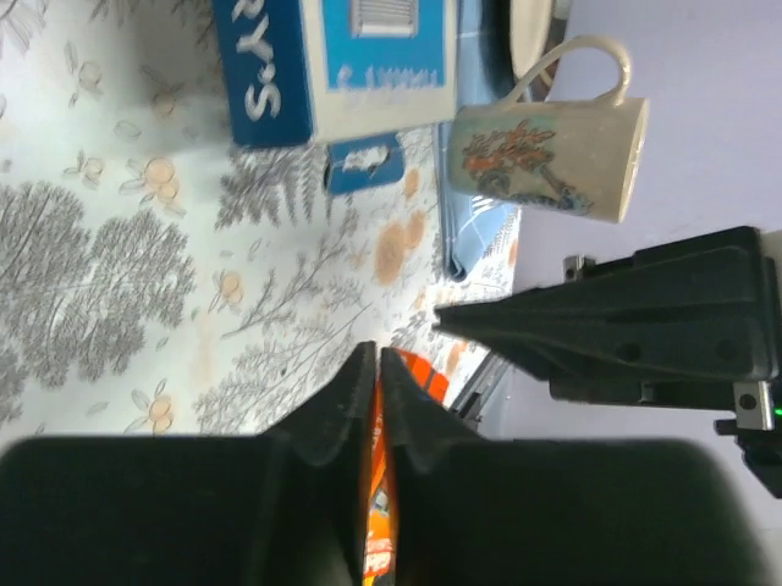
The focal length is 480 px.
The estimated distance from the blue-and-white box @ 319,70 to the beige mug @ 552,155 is 25.9 cm.
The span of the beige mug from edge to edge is 12.2 cm.
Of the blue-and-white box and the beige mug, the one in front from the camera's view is the blue-and-white box.
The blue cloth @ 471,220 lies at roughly 47.1 cm from the camera.
